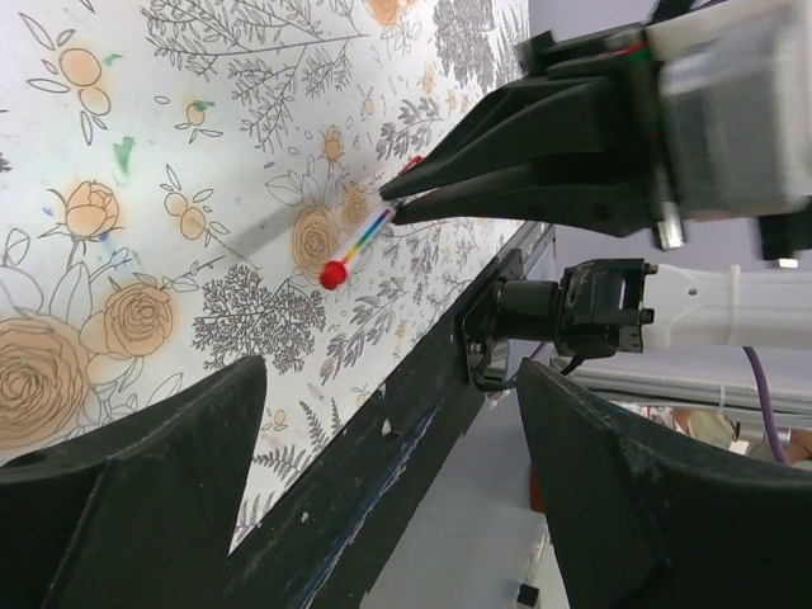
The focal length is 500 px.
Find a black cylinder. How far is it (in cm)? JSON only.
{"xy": [525, 317], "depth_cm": 48.3}
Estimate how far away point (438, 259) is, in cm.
39.8
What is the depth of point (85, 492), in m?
0.062
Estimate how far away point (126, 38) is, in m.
0.165
